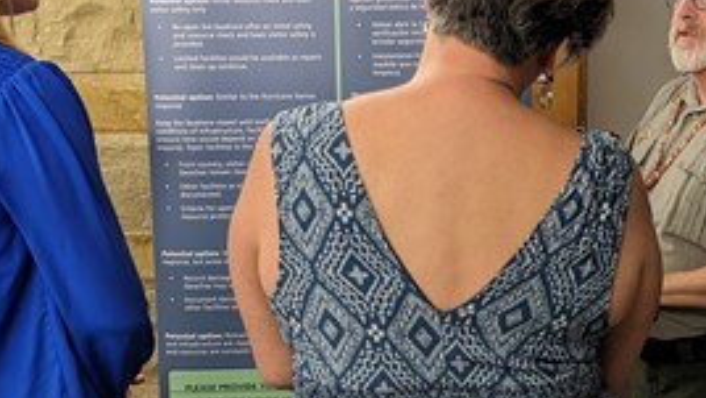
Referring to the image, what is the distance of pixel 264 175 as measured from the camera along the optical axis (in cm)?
144

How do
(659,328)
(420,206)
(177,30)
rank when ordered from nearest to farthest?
1. (420,206)
2. (659,328)
3. (177,30)

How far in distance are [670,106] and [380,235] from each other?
1354 millimetres

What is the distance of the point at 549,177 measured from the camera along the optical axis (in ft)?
4.61

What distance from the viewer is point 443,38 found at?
1458mm

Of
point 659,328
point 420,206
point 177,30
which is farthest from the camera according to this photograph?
point 177,30

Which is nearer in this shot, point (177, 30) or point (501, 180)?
point (501, 180)

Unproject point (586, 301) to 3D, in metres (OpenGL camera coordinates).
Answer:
(0.24, -0.11, -1.42)

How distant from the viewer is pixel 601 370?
1576 millimetres

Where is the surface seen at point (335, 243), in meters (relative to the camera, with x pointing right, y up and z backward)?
(-0.02, -0.05, -1.40)

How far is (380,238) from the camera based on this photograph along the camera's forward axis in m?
1.39

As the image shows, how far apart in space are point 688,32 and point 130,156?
1512mm

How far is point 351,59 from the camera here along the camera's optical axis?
2.93m

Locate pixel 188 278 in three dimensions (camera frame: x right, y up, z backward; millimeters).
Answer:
(-348, -168, -2971)

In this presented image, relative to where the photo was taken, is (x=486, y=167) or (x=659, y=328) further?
(x=659, y=328)

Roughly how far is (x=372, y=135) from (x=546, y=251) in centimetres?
21

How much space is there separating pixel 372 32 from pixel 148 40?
0.46 m

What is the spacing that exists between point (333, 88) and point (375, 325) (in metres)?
1.59

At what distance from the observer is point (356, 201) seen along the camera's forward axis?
1390mm

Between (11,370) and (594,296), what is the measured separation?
2.24ft

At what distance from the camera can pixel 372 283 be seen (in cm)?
139

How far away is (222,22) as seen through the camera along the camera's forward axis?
9.54 ft

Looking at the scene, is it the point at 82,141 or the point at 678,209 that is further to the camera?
the point at 678,209
